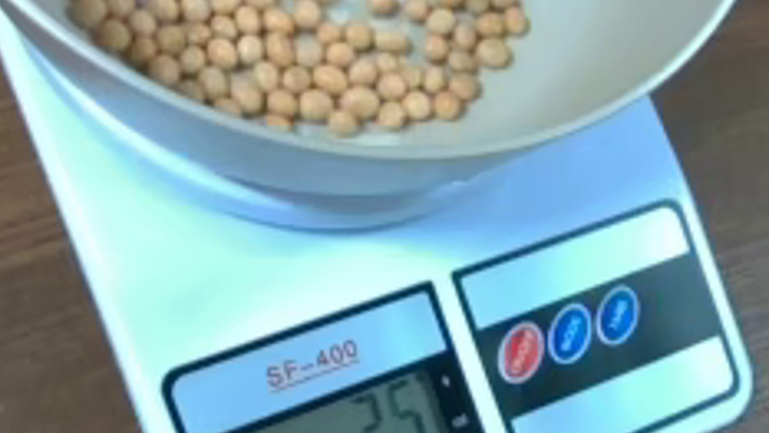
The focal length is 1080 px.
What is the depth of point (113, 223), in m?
0.238
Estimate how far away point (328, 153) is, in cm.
17.3
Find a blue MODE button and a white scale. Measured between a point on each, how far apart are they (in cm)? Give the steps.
Blue MODE button: at (618, 309), depth ≈ 27.7 cm
White scale: at (407, 375), depth ≈ 25.7 cm
Difference in the image plane ≈ 5.5 cm
Depth difference = 27.7 − 25.7 = 2.0 cm
Straight-line distance = √(difference in the image plane² + depth difference²) = √(5.5² + 2.0²) = 5.9 cm
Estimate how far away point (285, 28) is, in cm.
23.3
